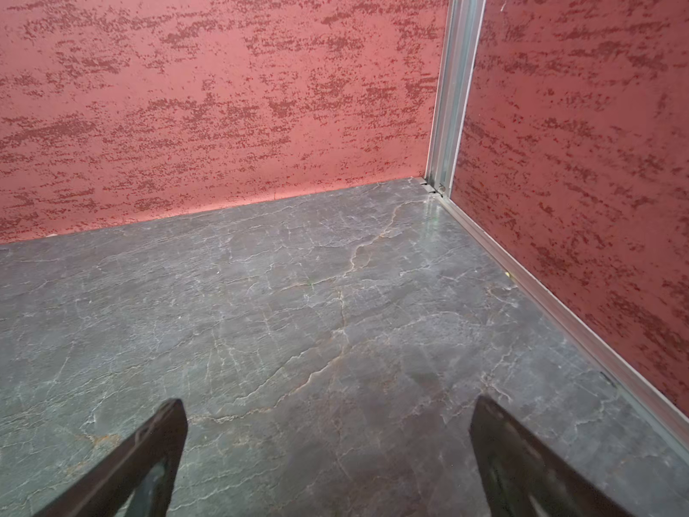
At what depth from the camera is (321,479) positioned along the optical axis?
17.6 cm

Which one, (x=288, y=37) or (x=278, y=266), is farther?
(x=288, y=37)

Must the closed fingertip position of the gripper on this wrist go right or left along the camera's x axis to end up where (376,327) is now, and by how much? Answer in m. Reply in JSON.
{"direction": "right", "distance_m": 0.034}

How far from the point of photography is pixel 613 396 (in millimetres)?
210

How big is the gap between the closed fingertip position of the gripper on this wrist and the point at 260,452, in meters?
0.12

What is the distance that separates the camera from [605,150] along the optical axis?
10.51 inches

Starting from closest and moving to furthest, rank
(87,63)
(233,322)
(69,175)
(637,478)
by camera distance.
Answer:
(637,478)
(233,322)
(87,63)
(69,175)

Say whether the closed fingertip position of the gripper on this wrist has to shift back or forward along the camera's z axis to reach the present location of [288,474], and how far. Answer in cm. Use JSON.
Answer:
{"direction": "forward", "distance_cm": 8.2}

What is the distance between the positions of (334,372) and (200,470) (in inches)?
4.14

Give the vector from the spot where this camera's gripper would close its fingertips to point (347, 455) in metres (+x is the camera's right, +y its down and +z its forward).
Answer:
(0.008, 0.067, 0.089)

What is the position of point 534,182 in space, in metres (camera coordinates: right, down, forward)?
(0.213, -0.081, 0.342)

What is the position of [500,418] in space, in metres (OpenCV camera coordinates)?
(0.043, 0.042, 0.086)

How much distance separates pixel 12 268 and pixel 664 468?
628 millimetres

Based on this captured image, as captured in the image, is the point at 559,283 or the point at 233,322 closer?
the point at 233,322

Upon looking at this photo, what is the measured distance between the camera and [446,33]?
1.292ft

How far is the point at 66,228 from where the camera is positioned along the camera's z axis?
1.373ft

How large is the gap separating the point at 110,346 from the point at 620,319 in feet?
1.52

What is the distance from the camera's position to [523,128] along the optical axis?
344mm

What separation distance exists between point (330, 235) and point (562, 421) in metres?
0.26

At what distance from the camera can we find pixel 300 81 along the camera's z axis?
383 millimetres

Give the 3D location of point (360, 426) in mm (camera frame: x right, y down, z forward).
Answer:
(10, 105, 198)

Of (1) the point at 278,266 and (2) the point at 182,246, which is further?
(2) the point at 182,246

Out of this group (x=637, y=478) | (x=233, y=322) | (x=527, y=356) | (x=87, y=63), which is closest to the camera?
(x=637, y=478)

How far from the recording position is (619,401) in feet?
0.68

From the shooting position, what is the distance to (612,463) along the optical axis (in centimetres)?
18.2

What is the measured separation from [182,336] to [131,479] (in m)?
0.21

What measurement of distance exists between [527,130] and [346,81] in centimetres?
23.2
